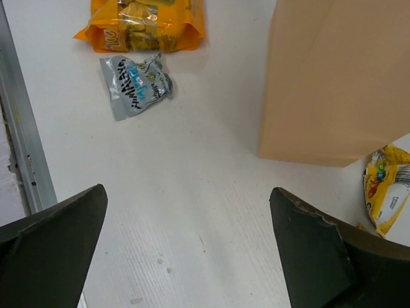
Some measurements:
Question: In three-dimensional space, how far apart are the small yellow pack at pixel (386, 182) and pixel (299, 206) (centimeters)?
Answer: 28.0 centimeters.

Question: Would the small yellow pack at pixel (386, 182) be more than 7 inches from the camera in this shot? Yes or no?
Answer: Yes.

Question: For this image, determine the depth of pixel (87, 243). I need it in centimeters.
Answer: 12.3 centimeters.

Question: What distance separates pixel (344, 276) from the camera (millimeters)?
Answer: 76 millimeters.

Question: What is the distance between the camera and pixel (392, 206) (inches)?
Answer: 12.4 inches.

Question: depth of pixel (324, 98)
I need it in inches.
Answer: 8.4 inches.

